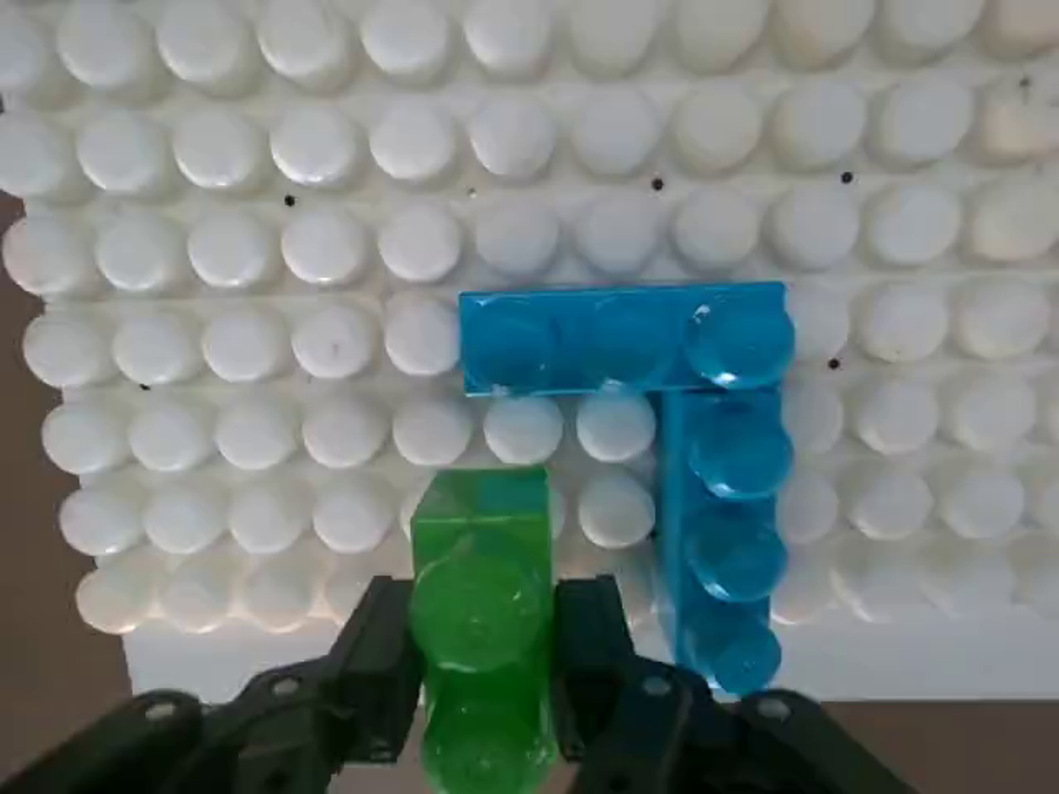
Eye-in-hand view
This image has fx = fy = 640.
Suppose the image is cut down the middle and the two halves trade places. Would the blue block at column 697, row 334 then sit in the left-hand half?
Yes
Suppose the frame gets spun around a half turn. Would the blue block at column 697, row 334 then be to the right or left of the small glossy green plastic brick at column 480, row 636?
Left
